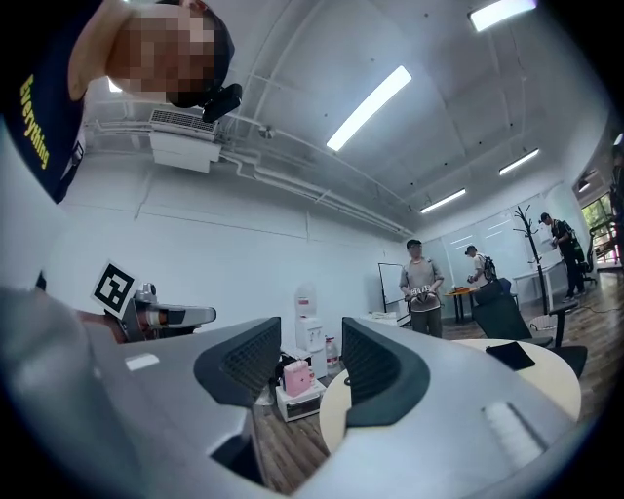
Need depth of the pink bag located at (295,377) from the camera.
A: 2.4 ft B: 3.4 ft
B
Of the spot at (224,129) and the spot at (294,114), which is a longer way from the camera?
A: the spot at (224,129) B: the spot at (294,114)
B
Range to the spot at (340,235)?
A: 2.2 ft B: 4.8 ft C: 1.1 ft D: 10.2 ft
D
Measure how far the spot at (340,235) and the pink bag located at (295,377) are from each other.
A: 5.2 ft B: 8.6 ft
B
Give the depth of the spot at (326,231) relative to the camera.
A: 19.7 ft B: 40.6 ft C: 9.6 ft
C
